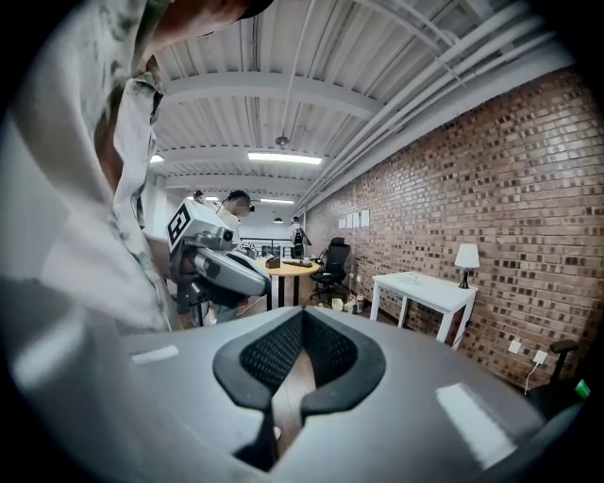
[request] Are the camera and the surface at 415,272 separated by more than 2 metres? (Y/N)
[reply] N
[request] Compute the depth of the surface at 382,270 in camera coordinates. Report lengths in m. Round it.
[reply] ~1.90 metres
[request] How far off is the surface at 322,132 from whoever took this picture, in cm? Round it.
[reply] ~214 centimetres
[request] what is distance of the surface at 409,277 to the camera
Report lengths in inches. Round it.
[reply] ~41 inches
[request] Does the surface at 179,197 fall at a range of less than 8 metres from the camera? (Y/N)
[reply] Y
